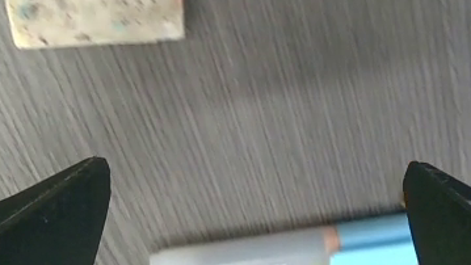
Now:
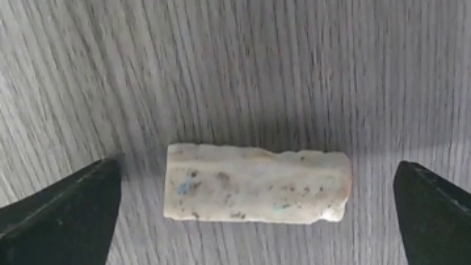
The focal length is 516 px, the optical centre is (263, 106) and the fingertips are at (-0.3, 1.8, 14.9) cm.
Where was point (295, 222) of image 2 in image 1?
[140, 41]
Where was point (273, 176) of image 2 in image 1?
out of view
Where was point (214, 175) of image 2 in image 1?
out of view
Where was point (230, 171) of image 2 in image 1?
out of view
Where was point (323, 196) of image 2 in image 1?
[157, 8]
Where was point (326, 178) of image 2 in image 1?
out of view
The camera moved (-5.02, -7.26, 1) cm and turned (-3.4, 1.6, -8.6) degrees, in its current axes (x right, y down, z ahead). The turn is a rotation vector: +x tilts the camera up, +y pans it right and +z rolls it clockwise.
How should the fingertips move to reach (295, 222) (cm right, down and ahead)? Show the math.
In image 1: (140, 41)
Lens distortion: small
Without the rotation = (140, 41) rotated by (3.4, -1.6, 8.6) degrees = (137, -10)
Shift in y = -10 - 222 = -232 px
Pixels from centre = -10 - 106 = -116 px
Depth = (focal length * move down - pixels from centre * move ahead) / shift = (516 * (-7.26) - (-116) * 1) / (-232) = (-3746.16 - (-116)) / (-232) = -3630.16 / (-232) = 15.6 cm
Right of the camera = (x - centre x) * depth / focal length = (295 - 263) * 15.6 / 516 = 1.0 cm
Down from the camera = (y - centre y) * depth / focal length = (222 - 106) * 15.6 / 516 = 3.5 cm
From the fingertips = (right, down, depth) - fingertips = (1.0, 3.5, 15.6) - (-0.3, 1.8, 14.9) = (1.3, 1.7, 0.7) cm
Is that point where the fingertips would close? maybe
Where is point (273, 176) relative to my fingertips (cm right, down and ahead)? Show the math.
In image 1: out of view, so can't triangulate
Depth ≈ 14.7 cm
Right of the camera = (x - centre x) * depth / focal length = (273 - 263) * 14.7 / 516 = 0.3 cm
Down from the camera = (y - centre y) * depth / focal length = (176 - 106) * 14.7 / 516 = 2.0 cm
From the fingertips = (right, down, depth) - fingertips = (0.3, 2.0, 14.7) - (-0.3, 1.8, 14.9) = (0.6, 0.2, -0.2) cm
Is that point where the fingertips would close? yes
